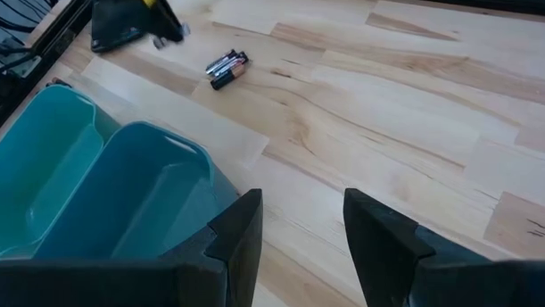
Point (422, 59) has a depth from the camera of 308 millimeters.
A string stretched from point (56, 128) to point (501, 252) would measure 532 millimeters.
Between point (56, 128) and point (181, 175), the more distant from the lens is point (56, 128).
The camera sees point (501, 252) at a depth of 217 millimeters.
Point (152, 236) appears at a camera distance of 329 millimeters.
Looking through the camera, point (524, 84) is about 261 millimeters away.
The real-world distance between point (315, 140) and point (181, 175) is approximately 164 millimeters.
